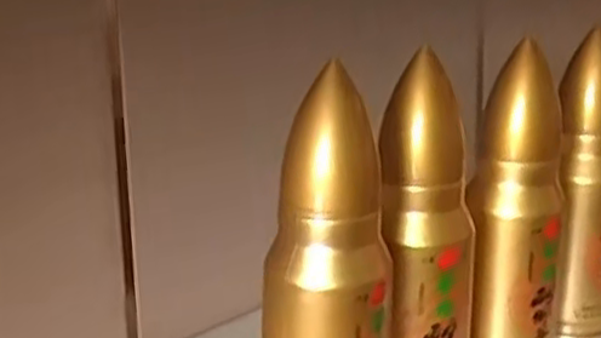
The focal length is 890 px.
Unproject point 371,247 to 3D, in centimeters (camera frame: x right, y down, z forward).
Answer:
(3.8, 4.2, 47.5)

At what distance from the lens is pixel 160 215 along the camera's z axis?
27.69 inches

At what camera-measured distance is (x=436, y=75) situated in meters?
0.534

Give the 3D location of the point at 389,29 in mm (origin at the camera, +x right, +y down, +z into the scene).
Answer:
(93, -146, 922)

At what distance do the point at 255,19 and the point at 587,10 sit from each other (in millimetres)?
658

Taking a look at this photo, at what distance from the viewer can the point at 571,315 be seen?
685 millimetres

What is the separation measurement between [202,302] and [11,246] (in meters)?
0.269

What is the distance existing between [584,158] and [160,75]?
0.329 meters

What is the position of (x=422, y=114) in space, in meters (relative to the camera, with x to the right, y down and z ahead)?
(0.076, -0.034, 0.546)

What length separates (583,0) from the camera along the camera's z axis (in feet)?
3.898

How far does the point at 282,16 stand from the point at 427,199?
0.287m

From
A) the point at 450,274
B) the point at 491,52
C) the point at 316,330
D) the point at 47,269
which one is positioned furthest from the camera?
the point at 491,52

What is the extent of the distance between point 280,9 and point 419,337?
0.321 m

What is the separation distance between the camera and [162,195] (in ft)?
2.249

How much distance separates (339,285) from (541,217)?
7.36 inches

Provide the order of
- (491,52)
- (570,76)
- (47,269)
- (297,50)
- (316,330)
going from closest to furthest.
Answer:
(316,330)
(47,269)
(570,76)
(297,50)
(491,52)

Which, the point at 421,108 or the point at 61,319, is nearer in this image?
the point at 421,108

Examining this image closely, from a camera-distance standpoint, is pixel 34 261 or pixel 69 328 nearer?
pixel 34 261

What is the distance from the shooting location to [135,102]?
537 millimetres

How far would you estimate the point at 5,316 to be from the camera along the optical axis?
60.3 centimetres

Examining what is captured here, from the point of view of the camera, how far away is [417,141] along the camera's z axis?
55.6cm

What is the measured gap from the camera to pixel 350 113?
496mm

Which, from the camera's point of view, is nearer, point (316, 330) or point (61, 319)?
point (316, 330)
